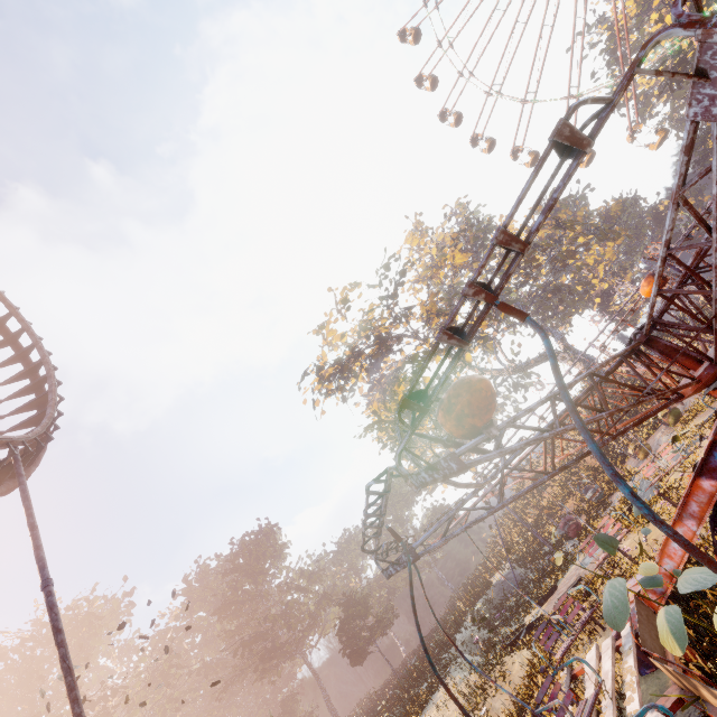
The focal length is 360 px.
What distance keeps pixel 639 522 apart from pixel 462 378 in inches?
524

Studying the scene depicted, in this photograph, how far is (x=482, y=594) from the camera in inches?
1038

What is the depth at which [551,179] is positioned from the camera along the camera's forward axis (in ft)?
6.15

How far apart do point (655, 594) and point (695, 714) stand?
5.96 ft

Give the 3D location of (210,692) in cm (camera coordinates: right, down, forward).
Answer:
(-2297, 5174, 5547)

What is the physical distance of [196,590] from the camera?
6356 centimetres

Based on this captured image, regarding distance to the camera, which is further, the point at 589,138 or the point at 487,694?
the point at 487,694

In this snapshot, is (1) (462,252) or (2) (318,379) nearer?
(2) (318,379)

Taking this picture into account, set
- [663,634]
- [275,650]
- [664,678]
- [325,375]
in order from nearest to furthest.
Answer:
[663,634] < [664,678] < [325,375] < [275,650]

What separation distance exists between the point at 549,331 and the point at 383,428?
32.6m

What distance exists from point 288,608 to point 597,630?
157 feet

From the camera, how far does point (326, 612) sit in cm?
5303

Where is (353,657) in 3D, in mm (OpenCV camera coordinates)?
(-514, 30424, 36531)

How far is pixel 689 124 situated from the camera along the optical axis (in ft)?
5.88

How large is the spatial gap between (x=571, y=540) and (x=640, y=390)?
23.4 m

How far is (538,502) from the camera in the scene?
33844 millimetres

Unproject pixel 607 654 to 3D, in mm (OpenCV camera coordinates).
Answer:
(4204, 4998, 6047)

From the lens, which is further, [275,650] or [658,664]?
[275,650]

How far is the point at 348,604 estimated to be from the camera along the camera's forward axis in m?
41.4

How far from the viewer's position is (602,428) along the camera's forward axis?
26922 millimetres

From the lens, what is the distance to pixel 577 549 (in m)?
17.0

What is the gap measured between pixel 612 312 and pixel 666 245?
2707 inches

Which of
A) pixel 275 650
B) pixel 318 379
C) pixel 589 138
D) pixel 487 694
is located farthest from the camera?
pixel 275 650
